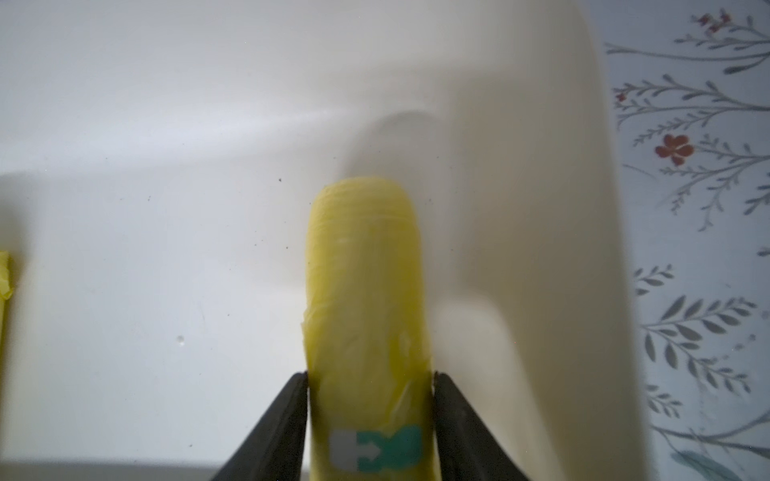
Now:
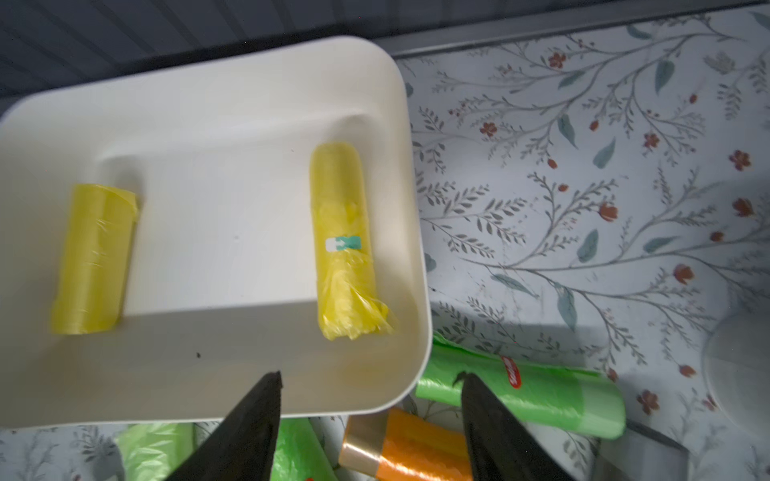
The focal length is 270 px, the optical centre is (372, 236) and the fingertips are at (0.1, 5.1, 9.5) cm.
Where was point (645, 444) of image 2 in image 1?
out of view
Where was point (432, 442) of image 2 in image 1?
out of view
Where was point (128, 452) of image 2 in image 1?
out of view
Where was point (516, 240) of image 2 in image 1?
[730, 385]
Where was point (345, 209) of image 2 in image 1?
[387, 360]
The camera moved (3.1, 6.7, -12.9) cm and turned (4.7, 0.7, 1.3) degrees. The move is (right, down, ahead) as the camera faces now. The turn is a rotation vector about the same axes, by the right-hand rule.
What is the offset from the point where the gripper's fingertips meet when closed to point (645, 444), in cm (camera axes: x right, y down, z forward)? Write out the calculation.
Same point in image 1: out of view, so can't triangulate
Depth ≈ 19.0 cm
Right of the camera ≈ 19.2 cm
Down from the camera ≈ 13.7 cm
From the fingertips = (right, down, depth) - fingertips = (19.2, 13.7, 19.0) - (0.1, 5.1, 9.5) = (19.1, 8.6, 9.5) cm
Between the fingers? no
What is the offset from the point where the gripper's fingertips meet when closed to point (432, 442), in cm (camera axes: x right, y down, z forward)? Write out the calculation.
Same point in image 1: out of view, so can't triangulate
Depth ≈ 20.7 cm
Right of the camera ≈ 4.6 cm
Down from the camera ≈ 14.8 cm
From the fingertips = (right, down, depth) - fingertips = (4.6, 14.8, 20.7) - (0.1, 5.1, 9.5) = (4.5, 9.7, 11.2) cm
Between the fingers? no
